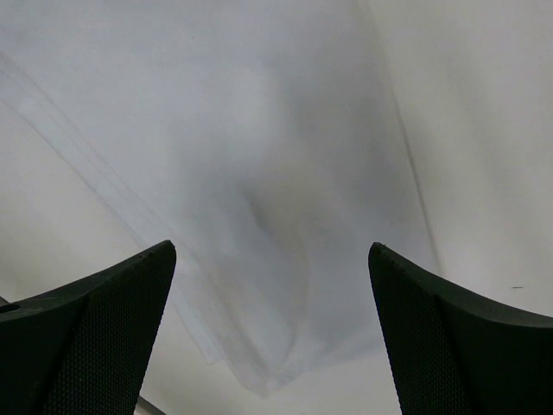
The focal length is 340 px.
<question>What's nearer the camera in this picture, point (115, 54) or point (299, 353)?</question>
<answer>point (115, 54)</answer>
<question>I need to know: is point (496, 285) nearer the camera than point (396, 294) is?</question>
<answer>no</answer>
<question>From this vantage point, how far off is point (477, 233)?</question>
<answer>22.8 cm</answer>
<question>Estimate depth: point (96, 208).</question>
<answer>22.7 cm</answer>
